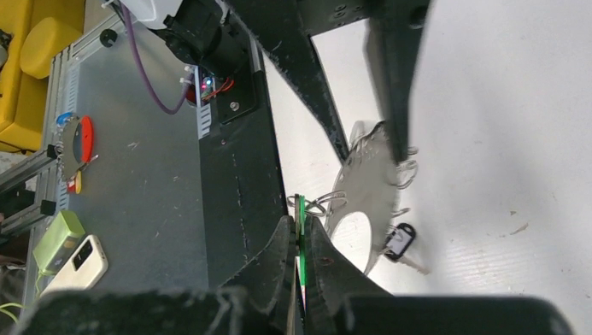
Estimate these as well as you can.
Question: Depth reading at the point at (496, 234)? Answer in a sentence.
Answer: Measured from the camera, the point at (496, 234) is 33.8 centimeters away.

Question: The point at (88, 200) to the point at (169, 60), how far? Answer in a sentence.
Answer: A straight line from the point at (88, 200) to the point at (169, 60) would be 30.0 centimeters long.

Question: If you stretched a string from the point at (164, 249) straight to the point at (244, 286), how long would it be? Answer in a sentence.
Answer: The direct distance between the point at (164, 249) and the point at (244, 286) works out to 51.5 centimeters.

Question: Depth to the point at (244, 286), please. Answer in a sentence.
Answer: The camera is separated from the point at (244, 286) by 7.8 centimeters.

